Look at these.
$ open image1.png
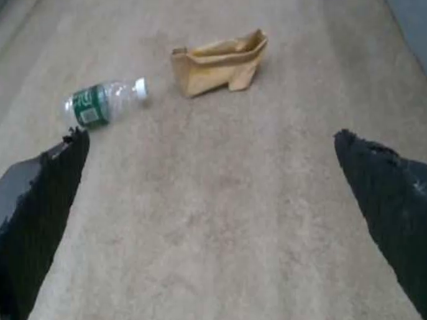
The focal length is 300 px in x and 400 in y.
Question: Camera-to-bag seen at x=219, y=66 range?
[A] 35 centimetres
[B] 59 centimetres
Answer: B

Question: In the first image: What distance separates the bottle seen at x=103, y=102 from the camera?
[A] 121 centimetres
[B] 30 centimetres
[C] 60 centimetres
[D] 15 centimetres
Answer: C

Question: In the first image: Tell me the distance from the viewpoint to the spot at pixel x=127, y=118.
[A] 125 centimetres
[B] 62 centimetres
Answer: B

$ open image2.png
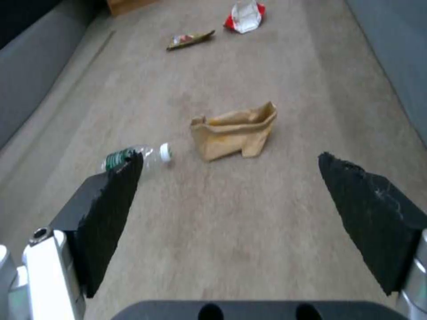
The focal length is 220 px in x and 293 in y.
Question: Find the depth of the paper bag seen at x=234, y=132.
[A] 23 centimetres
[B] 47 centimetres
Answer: B

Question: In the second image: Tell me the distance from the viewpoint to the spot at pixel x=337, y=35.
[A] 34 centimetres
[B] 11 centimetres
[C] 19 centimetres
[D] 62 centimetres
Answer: D

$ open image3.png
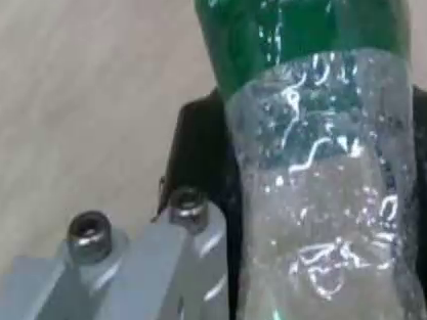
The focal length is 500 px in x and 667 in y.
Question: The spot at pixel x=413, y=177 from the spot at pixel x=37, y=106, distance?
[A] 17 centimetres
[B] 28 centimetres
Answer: A

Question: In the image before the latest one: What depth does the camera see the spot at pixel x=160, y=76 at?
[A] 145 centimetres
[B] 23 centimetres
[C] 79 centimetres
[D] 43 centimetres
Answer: C

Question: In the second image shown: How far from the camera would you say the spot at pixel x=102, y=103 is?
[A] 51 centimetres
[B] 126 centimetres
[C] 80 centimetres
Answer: C

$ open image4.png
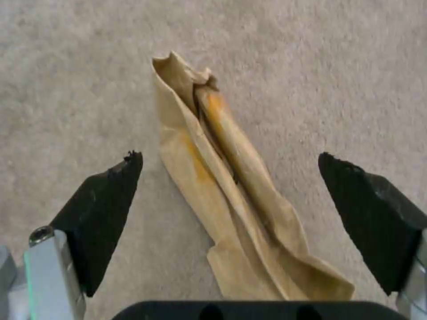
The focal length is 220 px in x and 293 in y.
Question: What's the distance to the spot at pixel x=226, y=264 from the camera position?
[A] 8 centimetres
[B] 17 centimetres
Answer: B

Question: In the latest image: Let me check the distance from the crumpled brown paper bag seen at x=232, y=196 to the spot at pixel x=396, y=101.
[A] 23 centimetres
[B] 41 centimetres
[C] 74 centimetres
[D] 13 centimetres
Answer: A

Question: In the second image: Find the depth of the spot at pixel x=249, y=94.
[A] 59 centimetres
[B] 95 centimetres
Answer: A

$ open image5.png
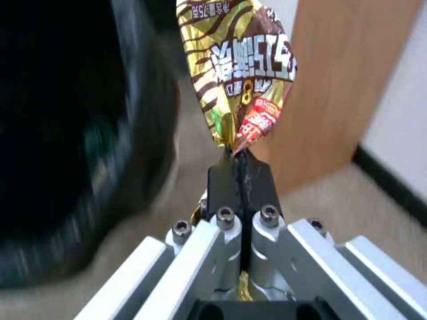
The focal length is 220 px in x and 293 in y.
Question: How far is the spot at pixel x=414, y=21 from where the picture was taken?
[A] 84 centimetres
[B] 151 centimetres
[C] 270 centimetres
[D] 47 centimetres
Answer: D

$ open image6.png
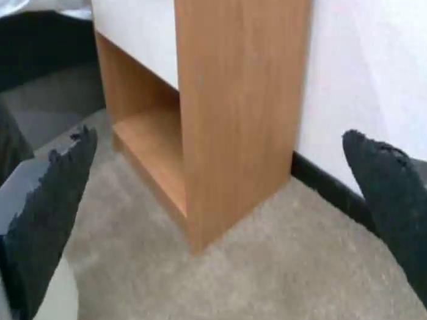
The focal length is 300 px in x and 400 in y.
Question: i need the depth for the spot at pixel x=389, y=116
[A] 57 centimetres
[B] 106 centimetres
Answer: A

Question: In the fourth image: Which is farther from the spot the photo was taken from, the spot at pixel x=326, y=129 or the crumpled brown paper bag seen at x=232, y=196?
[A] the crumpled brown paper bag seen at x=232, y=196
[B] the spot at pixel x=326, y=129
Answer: B

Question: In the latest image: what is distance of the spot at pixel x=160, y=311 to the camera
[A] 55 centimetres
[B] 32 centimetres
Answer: A

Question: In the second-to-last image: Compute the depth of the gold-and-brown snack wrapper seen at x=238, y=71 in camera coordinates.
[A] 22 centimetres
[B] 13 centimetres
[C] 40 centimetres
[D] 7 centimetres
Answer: B

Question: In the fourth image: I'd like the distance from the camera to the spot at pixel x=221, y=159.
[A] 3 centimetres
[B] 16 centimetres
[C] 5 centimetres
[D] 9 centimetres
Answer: B

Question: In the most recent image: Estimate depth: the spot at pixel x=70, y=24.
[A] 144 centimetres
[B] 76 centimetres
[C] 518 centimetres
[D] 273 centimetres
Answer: B

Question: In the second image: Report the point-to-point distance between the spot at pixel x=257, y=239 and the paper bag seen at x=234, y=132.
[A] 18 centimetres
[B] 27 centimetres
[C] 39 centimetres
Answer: A

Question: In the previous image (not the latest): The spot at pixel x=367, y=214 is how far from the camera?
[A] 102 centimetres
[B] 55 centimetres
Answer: B

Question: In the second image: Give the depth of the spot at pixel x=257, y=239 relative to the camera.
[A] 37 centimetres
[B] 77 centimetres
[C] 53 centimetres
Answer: A

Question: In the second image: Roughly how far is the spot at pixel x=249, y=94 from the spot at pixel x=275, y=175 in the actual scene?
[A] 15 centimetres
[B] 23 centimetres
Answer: B

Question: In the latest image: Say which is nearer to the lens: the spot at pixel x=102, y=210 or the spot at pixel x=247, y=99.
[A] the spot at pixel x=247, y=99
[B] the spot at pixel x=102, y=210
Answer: A

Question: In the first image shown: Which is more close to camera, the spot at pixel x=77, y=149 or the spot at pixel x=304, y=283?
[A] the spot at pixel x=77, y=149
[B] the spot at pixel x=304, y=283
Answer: A

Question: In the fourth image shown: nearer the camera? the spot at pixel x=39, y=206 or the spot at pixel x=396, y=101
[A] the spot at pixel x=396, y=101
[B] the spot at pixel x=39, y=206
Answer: B

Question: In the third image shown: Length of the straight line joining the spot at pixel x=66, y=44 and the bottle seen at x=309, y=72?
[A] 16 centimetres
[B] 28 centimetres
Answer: A

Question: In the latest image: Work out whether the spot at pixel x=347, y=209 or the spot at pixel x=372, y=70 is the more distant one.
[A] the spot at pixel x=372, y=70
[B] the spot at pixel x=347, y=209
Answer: B

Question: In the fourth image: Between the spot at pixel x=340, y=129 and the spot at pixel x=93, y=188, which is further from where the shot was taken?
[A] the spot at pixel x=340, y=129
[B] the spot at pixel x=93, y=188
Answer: A

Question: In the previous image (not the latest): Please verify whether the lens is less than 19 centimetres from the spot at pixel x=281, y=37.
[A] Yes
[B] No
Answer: A

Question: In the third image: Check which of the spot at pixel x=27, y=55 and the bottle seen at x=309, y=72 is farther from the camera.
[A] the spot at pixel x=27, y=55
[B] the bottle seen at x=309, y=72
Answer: A

